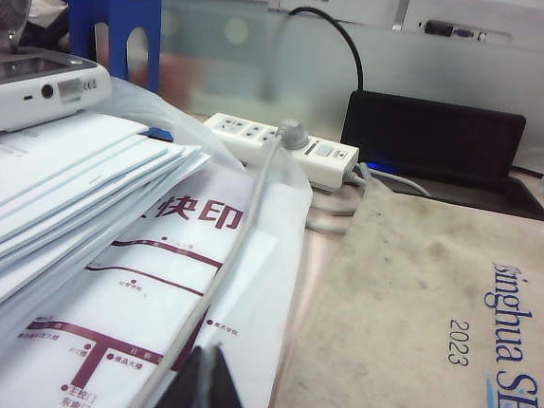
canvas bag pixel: (411, 286)
